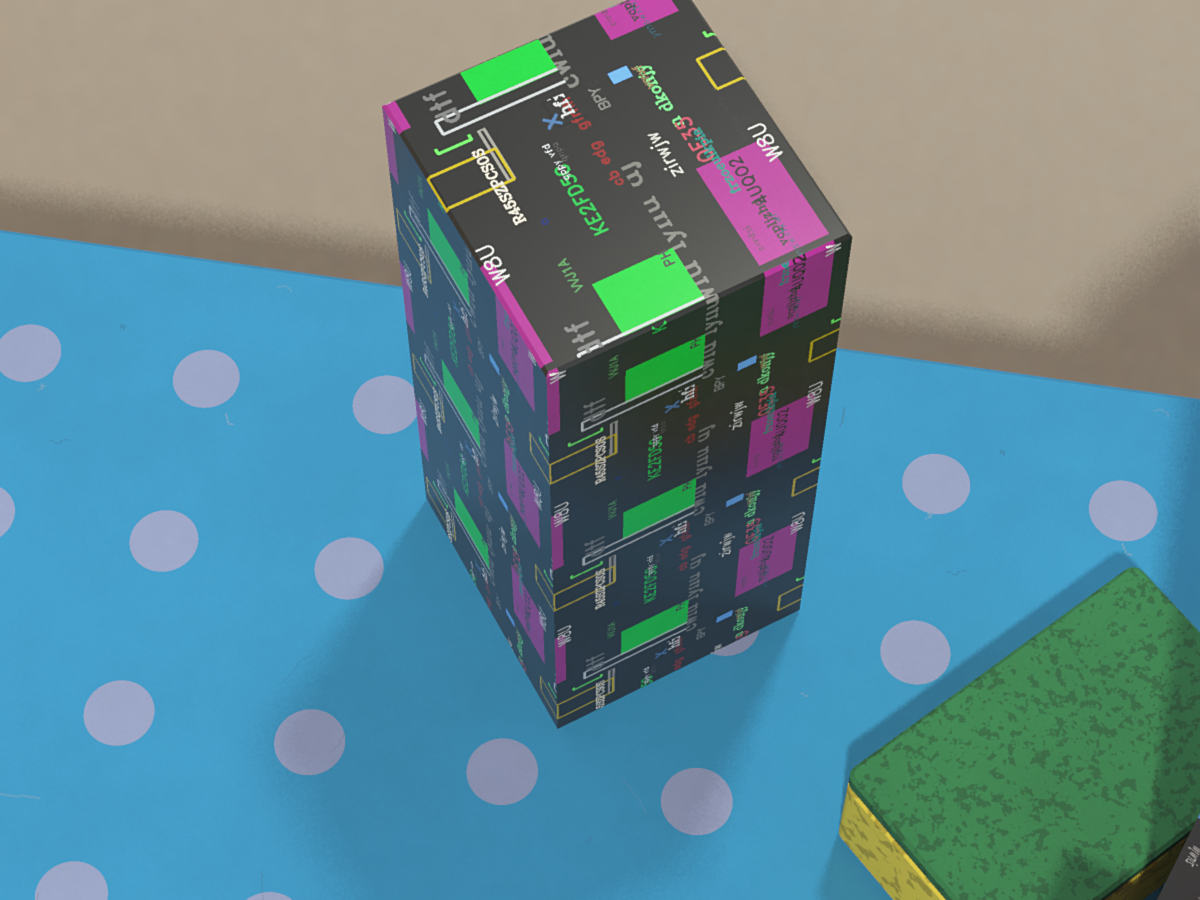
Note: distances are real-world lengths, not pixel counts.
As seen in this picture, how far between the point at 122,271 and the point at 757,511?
0.215 m

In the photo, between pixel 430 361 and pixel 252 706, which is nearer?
pixel 430 361

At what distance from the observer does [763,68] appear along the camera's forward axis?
1.246 metres

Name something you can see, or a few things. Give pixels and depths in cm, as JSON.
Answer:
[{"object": "box", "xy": [616, 344], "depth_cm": 59.3}]

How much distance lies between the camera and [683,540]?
690mm

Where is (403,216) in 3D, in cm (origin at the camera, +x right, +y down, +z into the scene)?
(-4.3, -5.2, 65.0)

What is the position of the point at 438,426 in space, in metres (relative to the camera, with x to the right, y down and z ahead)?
(-0.039, -0.006, 0.720)

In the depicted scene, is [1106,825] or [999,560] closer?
[1106,825]

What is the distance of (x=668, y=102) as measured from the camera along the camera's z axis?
2.036 feet

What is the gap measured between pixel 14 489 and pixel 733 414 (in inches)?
9.05

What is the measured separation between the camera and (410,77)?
129.5 centimetres

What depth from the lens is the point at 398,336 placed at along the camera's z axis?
31.68 inches

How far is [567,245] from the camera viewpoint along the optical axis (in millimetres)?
604

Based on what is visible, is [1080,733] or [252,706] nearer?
[1080,733]

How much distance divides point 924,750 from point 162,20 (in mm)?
693

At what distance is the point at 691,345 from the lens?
61.0 cm

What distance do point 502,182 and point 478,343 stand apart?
41 mm

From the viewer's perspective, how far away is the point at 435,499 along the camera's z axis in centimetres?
76.8
